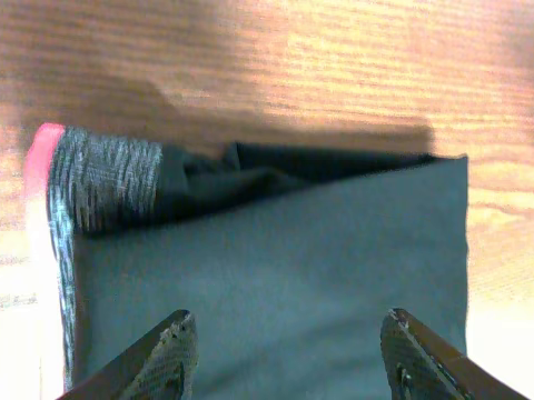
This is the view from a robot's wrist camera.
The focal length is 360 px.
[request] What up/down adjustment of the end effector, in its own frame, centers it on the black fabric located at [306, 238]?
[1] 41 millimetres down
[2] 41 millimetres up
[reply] [1]
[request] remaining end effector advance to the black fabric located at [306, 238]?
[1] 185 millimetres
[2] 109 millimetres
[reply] [2]
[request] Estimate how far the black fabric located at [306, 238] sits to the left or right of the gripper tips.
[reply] 10 millimetres to the right
